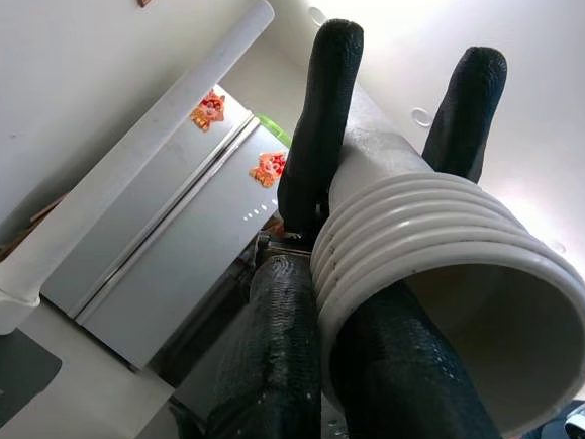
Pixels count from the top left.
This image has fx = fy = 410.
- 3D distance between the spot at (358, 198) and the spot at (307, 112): 6.6 centimeters
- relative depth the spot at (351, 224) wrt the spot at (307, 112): -6.1 centimeters
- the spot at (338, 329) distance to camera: 6.5 centimeters
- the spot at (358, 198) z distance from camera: 7.8 centimeters
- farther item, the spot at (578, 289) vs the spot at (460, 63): the spot at (460, 63)
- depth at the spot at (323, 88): 13.1 centimeters
